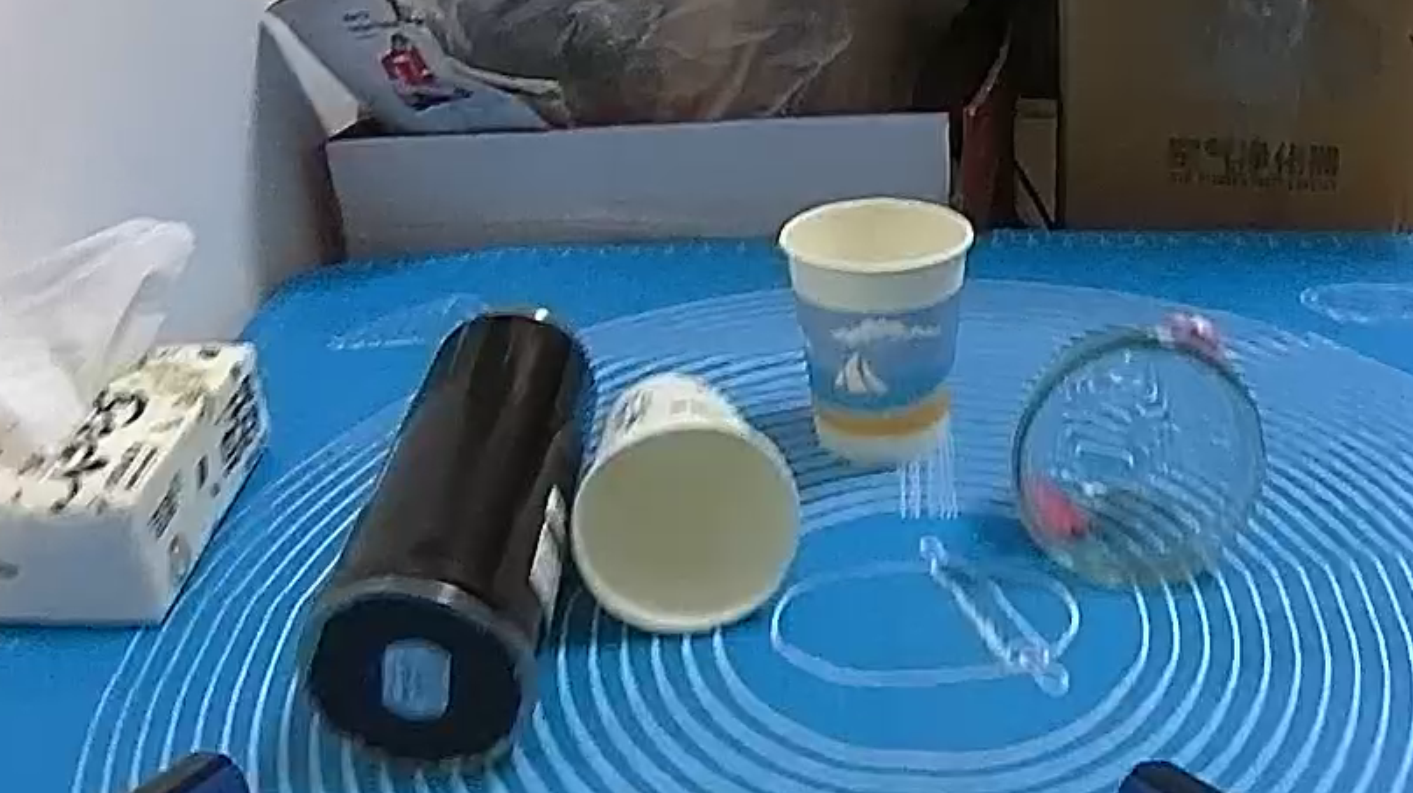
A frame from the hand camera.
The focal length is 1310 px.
I want a half-size crop that excludes the tissue box located at (95, 527). Which half do I discard, left or right? left
If the picture were mirrored top-to-bottom, would the blue-and-white paper cup located at (874, 266) then sit nearer the bottom edge than the plain paper cup located at (688, 505)? yes
